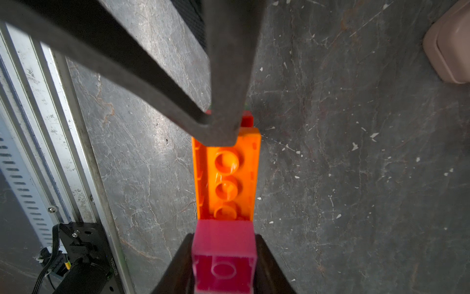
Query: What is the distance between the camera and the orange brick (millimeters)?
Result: 81 millimetres
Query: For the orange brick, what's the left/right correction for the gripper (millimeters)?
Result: left by 1 millimetre
